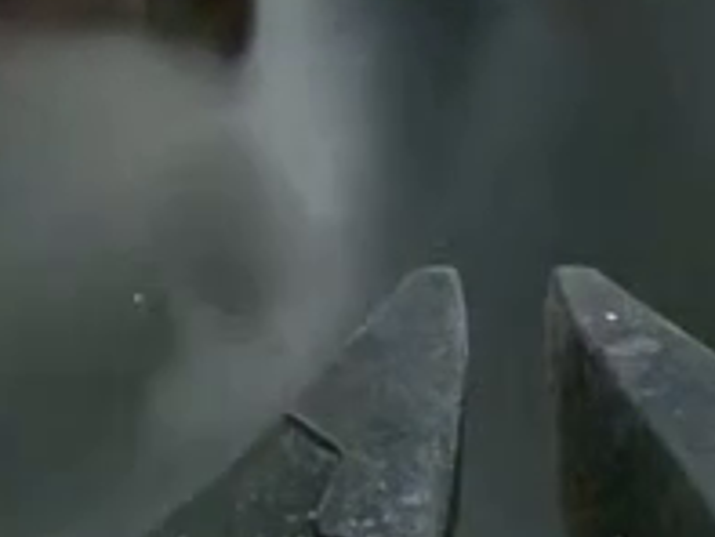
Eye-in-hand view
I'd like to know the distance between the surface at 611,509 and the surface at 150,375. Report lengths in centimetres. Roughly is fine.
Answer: 27 centimetres
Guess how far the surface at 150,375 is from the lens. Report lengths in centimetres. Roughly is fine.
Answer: 35 centimetres
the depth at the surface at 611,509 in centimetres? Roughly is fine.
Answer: 9 centimetres
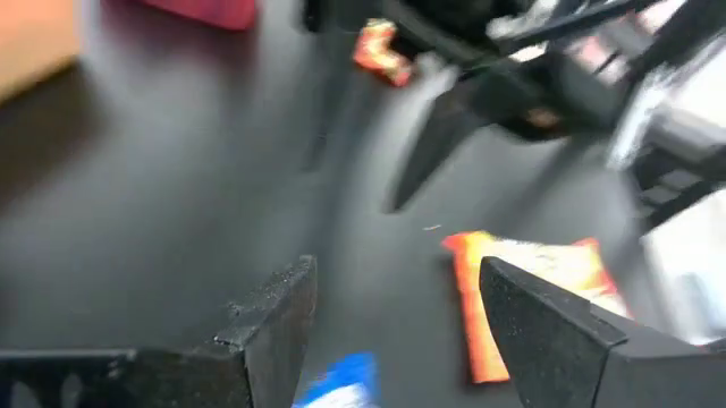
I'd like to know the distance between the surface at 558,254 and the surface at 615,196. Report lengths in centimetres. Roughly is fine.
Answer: 23 centimetres
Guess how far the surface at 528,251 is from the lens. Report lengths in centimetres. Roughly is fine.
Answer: 29 centimetres
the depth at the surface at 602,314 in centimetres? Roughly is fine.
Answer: 7 centimetres
